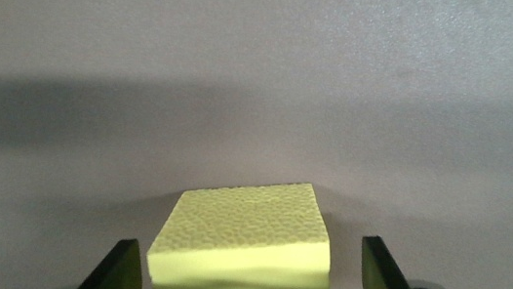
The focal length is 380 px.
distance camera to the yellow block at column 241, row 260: 12.0 cm.
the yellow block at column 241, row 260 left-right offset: 0.1 cm to the left.
